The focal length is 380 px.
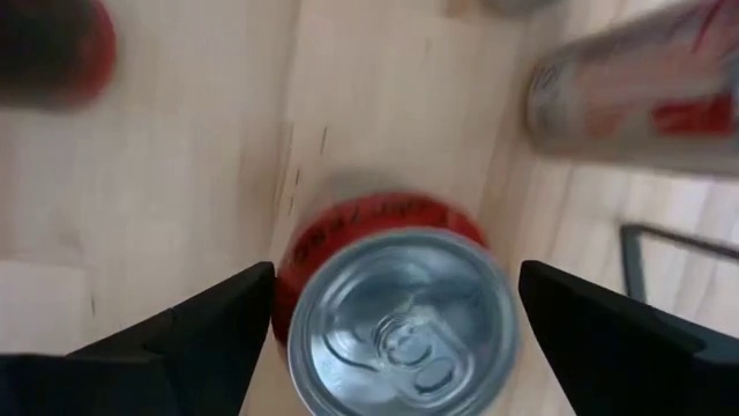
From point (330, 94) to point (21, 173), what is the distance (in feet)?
0.511

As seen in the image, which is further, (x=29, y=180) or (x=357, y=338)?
(x=29, y=180)

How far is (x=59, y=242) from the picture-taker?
7.42 inches

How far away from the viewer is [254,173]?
193 mm

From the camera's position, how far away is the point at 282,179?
19.6 centimetres

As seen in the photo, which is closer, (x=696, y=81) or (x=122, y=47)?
(x=696, y=81)

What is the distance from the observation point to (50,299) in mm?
193

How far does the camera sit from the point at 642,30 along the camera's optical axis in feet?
0.432

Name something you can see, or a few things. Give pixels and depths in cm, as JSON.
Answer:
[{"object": "red can", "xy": [393, 312], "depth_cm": 8.4}]

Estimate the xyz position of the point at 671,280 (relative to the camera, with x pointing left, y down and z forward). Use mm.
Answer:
(-194, 45, 235)

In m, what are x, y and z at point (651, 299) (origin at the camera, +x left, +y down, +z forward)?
(-0.182, 0.057, 0.237)

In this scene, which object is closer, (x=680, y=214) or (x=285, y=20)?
(x=285, y=20)

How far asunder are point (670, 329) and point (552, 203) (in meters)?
0.162

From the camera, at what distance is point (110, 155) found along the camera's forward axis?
0.184m

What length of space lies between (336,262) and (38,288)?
0.200m

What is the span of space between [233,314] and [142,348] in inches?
0.86

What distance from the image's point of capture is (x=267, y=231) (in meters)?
0.200

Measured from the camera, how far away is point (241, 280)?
0.297 feet
